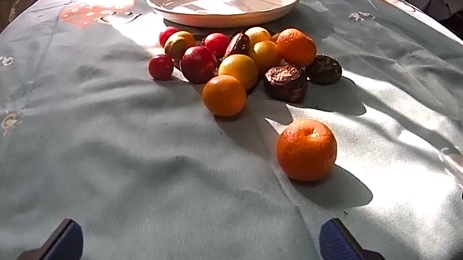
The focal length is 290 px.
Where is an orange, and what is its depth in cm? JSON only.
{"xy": [307, 145], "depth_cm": 18.9}
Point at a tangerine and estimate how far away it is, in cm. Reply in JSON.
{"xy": [296, 47], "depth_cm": 27.9}
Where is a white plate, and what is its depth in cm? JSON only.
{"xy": [212, 0], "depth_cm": 48.2}
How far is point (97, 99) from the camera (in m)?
0.30
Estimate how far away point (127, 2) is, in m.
0.52
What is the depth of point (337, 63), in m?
0.29
